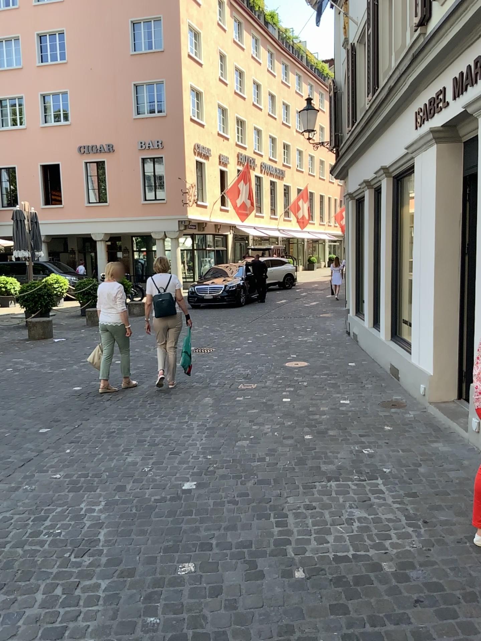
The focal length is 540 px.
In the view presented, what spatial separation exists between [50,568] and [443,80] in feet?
15.9

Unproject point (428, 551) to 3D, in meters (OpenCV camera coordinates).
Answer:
(0.97, 1.21, 2.78)

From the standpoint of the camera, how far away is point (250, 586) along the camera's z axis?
257 centimetres

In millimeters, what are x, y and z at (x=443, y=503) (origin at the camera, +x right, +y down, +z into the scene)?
(1244, 1138, 3295)

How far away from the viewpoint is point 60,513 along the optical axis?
11.2 feet

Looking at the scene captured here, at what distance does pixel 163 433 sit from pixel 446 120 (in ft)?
12.1

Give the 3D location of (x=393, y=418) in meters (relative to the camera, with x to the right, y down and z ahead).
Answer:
(1.40, 0.92, 4.95)

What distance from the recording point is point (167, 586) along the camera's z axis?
2.61 metres

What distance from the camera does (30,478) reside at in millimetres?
4004

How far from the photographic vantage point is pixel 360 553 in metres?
2.79

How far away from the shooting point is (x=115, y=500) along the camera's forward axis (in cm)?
356

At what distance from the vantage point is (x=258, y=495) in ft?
11.5

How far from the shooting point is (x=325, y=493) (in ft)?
11.5

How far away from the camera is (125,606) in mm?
2477
